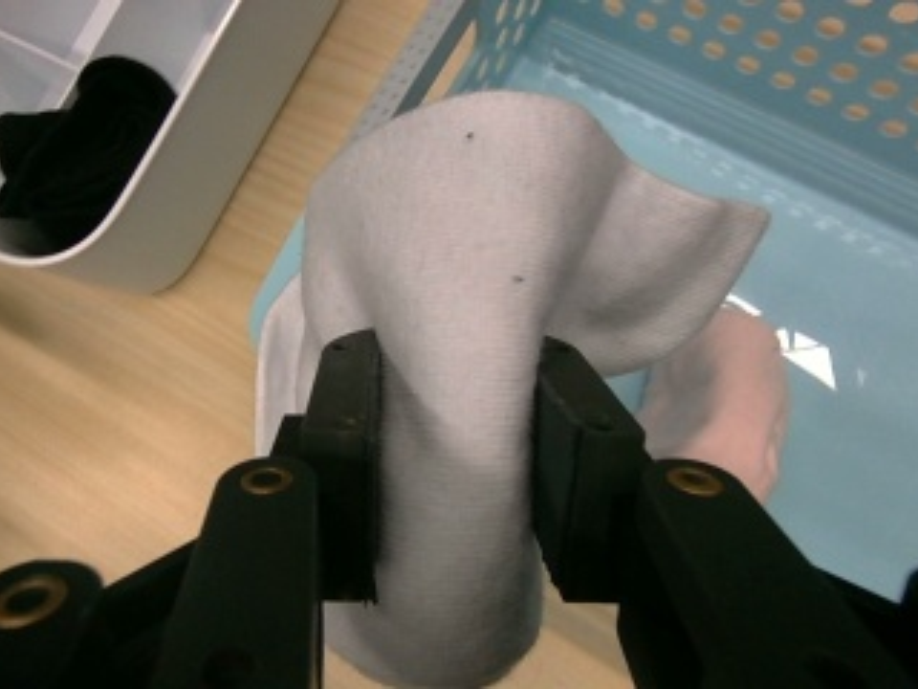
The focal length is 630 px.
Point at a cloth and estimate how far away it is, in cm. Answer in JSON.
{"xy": [70, 150], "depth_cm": 22.5}
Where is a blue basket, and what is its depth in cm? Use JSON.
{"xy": [813, 107], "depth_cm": 25.4}
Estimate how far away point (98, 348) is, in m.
0.291
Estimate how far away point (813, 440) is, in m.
0.251
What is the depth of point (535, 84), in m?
0.284
